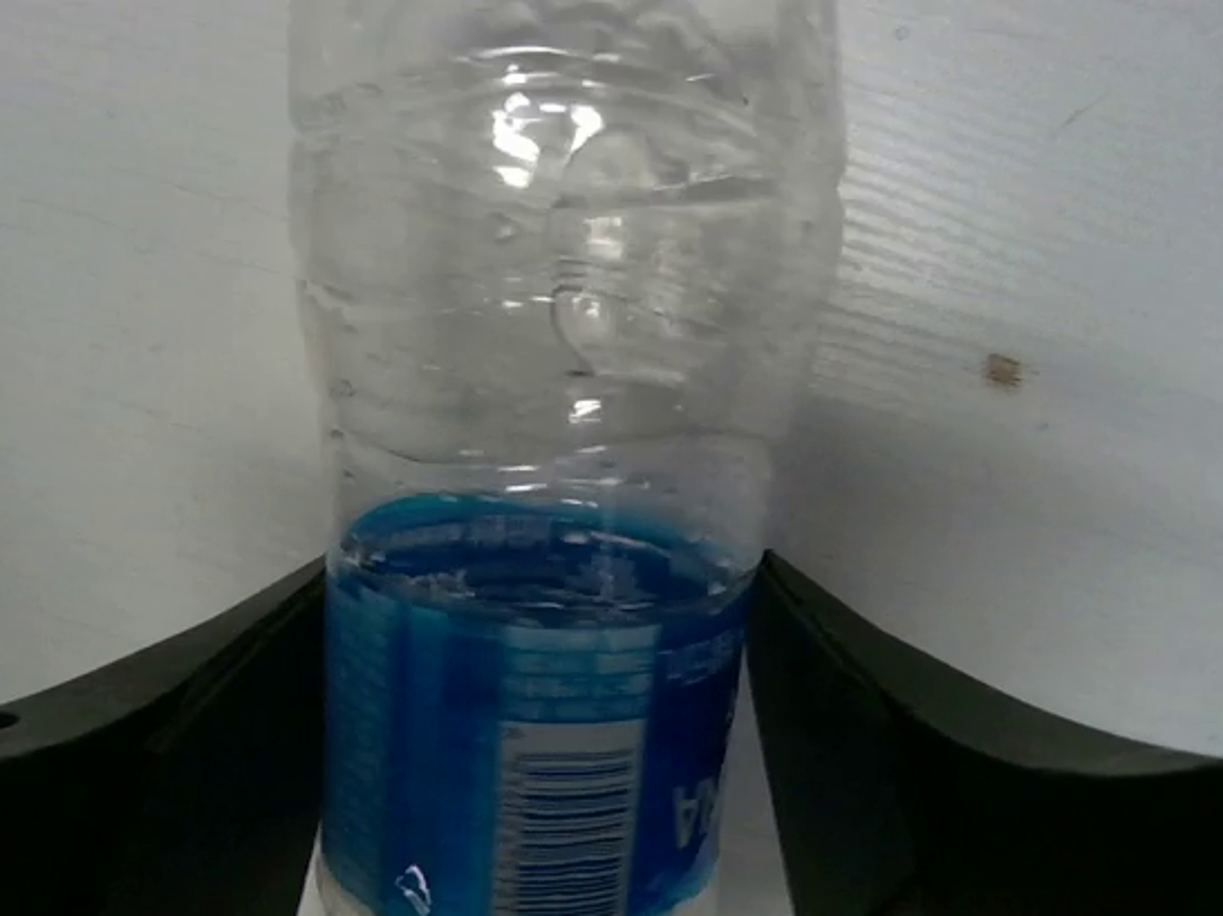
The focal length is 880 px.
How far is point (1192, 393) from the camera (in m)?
0.138
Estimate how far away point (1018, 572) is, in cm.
14.7
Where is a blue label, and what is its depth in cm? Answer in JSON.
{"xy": [534, 661], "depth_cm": 9.6}
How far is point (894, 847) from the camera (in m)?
0.075
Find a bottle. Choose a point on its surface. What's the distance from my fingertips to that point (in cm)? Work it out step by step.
Where the fingertips would meet: pixel (554, 570), depth ~ 14.9 cm
Bottle: pixel (570, 155), depth ~ 13.3 cm
Forward = object depth - fingertip depth = 13.3 - 14.9 = -1.6 cm
Right of the fingertips ~ 0.3 cm
Down from the fingertips ~ -6.5 cm
Total distance = sqrt(forward**2 + right**2 + down**2) = sqrt((-1.6)**2 + 0.3**2 + (-6.5)**2) = 6.7 cm
